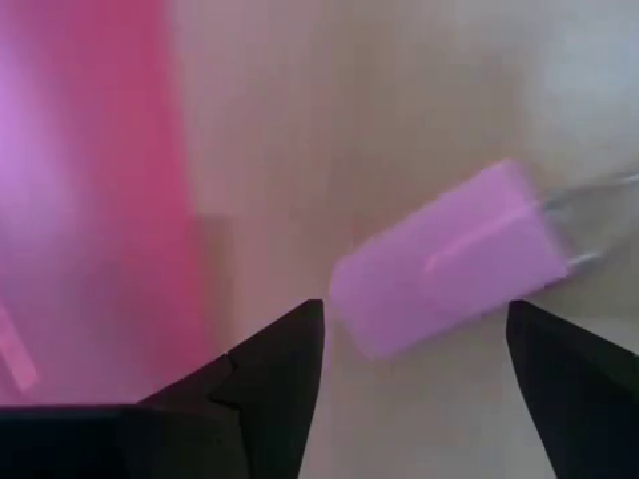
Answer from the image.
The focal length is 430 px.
What translation, sideways and vertical only, points the jaws at the pink-handled utensil at (447, 260)? Tell me briefly. 0.3 inches to the right and 0.5 inches up, then it's aligned.
Along the gripper's forward direction, how far do the fingertips have left to the pink-handled utensil at (447, 260)? Tell me briefly. About 0.2 inches, forward only.
